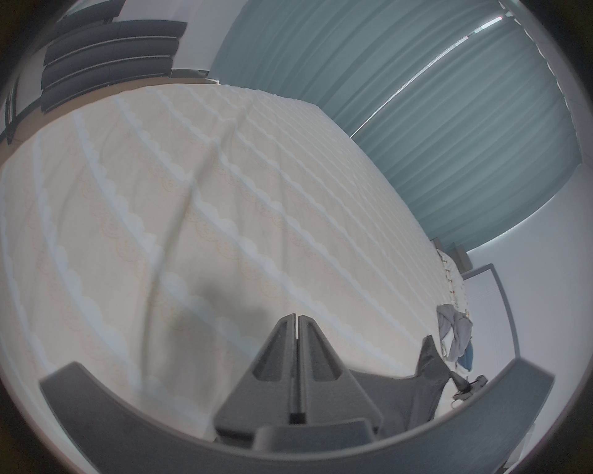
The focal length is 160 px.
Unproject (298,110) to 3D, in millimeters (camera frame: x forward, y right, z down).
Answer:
(543, 12, -508)

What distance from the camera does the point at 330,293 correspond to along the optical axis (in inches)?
8.04

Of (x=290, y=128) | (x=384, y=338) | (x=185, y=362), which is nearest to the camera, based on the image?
(x=185, y=362)

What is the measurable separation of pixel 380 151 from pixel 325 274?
1275 mm

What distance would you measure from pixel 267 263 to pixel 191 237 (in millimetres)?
81

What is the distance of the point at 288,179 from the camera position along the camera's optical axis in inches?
10.48

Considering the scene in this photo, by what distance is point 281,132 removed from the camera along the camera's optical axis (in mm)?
344

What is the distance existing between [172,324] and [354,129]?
4.660 ft

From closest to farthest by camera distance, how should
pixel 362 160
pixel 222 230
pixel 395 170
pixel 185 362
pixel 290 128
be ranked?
pixel 185 362, pixel 222 230, pixel 290 128, pixel 362 160, pixel 395 170

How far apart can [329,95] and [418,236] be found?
117.6 centimetres

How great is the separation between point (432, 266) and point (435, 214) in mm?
764

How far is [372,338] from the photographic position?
0.693ft

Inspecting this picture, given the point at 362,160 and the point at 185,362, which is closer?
the point at 185,362

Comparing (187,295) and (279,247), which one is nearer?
(187,295)

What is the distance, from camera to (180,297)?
10.9 centimetres

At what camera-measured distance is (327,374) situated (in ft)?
0.161

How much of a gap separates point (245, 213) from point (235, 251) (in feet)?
0.166

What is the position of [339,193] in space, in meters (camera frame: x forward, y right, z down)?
(0.360, 0.104, -0.103)

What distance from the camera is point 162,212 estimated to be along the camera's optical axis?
0.416ft

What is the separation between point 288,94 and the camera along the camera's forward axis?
1.075 meters

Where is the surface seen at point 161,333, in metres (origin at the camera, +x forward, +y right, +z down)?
(0.088, -0.101, 0.073)

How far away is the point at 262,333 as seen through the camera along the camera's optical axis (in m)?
0.134

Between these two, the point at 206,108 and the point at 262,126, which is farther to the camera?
the point at 262,126
